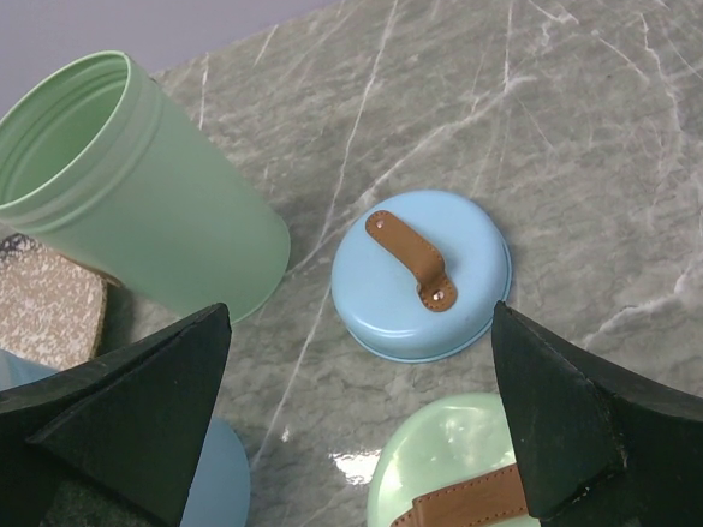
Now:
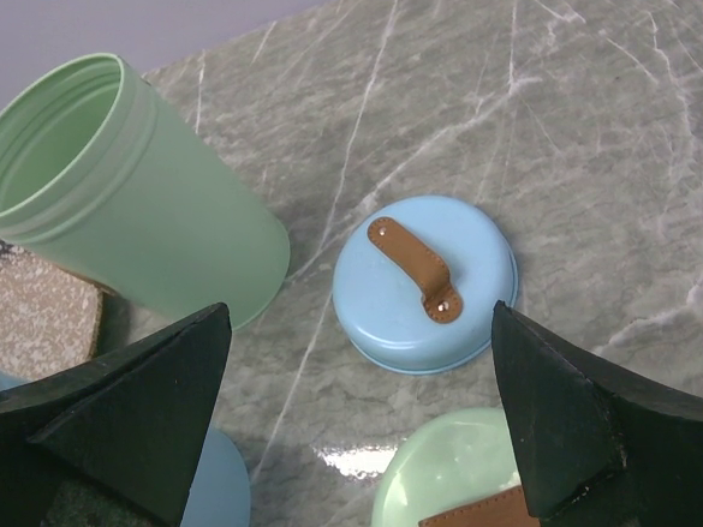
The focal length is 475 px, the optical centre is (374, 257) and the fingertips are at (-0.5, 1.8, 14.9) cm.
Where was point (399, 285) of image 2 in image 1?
[396, 275]
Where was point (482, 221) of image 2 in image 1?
[477, 214]
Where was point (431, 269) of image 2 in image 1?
[427, 259]
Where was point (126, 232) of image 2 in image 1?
[131, 222]
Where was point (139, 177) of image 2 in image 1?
[145, 170]
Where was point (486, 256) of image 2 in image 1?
[480, 247]
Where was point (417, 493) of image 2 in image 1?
[412, 475]
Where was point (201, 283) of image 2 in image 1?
[203, 278]
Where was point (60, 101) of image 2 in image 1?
[70, 97]
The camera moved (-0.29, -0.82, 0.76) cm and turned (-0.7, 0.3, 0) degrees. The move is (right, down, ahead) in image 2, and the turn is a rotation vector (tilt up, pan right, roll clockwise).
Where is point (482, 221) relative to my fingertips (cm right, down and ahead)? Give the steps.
In image 1: (477, 214)
Lens distortion: small
Without the rotation = (477, 214) rotated by (0.7, -0.3, 0) degrees = (475, 208)
Disparity in y = 208 - 221 = -13 px
Pixels from centre = 208 - 257 = -49 px
Depth = (focal length * move down - pixels from centre * move ahead) / disparity = (475 * (-0.82) - (-49) * 0.76) / (-13) = (-389.5 - (-37.24)) / (-13) = -352.26 / (-13) = 27.1 cm
Right of the camera = (x - centre x) * depth / focal length = (482 - 374) * 27.1 / 475 = 6.2 cm
Down from the camera = (y - centre y) * depth / focal length = (221 - 257) * 27.1 / 475 = -2.1 cm
Offset = (right, down, depth) - fingertips = (6.2, -2.1, 27.1) - (-0.5, 1.8, 14.9) = (6.7, -3.9, 12.2) cm
If I closed now, would that point be between the fingertips? no
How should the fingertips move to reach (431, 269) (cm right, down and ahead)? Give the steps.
In image 1: (427, 259)
Lens distortion: small
Without the rotation = (427, 259) rotated by (0.7, -0.3, 0) degrees = (424, 253)
Disparity in y = 253 - 269 = -16 px
Pixels from centre = 253 - 257 = -4 px
Depth = (focal length * move down - pixels from centre * move ahead) / disparity = (475 * (-0.82) - (-4) * 0.76) / (-16) = (-389.5 - (-3.04)) / (-16) = -386.46 / (-16) = 24.2 cm
Right of the camera = (x - centre x) * depth / focal length = (431 - 374) * 24.2 / 475 = 2.9 cm
Down from the camera = (y - centre y) * depth / focal length = (269 - 257) * 24.2 / 475 = 0.6 cm
Offset = (right, down, depth) - fingertips = (2.9, 0.6, 24.2) - (-0.5, 1.8, 14.9) = (3.4, -1.2, 9.3) cm
If I closed now, would that point be between the fingertips? no
